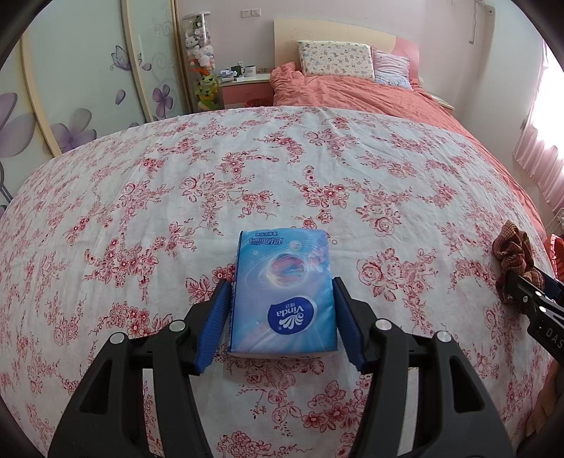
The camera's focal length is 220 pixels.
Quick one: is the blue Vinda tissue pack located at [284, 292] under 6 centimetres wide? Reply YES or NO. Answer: YES
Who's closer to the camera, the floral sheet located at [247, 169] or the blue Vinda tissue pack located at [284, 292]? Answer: The blue Vinda tissue pack
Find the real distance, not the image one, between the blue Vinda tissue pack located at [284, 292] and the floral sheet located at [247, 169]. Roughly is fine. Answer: 0.13 metres
